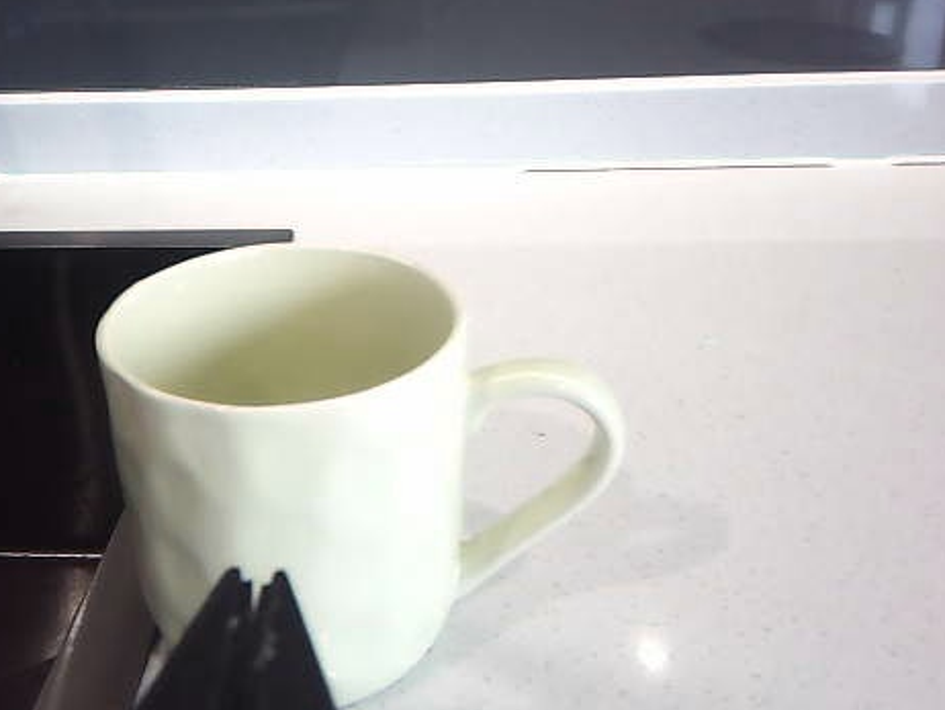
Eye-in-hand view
**Question:** Compute the distance along the gripper's forward axis from the finger tips to the mug at (297, 449).
**Answer:** 7.9 centimetres from the fingertips.

**Question:** Is the mug at (297, 449) on the gripper's line, within 2 centimetres? Write 1 for yes and 0 for no.
**Answer:** 0

